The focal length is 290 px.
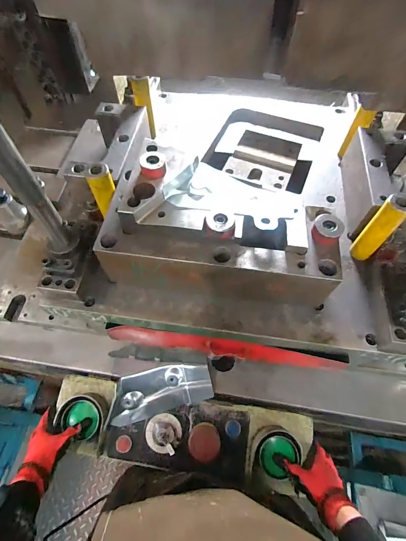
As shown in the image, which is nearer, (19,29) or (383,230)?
(19,29)

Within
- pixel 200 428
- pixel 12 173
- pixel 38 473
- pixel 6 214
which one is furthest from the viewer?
pixel 6 214

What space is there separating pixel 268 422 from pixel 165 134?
2.297 ft

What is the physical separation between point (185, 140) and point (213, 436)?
0.667m

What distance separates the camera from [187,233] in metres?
0.476

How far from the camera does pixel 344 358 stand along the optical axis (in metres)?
0.520

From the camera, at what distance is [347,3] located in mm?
159

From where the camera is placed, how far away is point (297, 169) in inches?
28.78

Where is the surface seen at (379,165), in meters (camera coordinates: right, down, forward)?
(0.335, -0.200, 0.558)

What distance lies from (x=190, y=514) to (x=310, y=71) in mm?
391

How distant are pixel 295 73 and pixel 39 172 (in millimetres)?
749

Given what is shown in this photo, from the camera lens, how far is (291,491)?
1.754 feet

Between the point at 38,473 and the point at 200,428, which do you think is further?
the point at 200,428

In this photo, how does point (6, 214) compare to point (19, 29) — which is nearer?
point (19, 29)

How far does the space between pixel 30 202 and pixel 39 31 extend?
22.6 centimetres

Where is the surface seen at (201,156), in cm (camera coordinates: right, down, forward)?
(-0.3, -27.9, 71.6)

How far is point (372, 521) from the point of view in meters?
0.821

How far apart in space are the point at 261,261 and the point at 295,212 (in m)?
0.108

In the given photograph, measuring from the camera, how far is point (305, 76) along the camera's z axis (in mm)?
190

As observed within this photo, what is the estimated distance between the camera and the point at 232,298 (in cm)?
50.4

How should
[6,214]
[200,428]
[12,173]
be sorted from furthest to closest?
1. [6,214]
2. [200,428]
3. [12,173]

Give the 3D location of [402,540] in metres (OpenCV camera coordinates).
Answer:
(0.506, 0.686, 0.752)

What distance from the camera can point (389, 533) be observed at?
2.581 feet
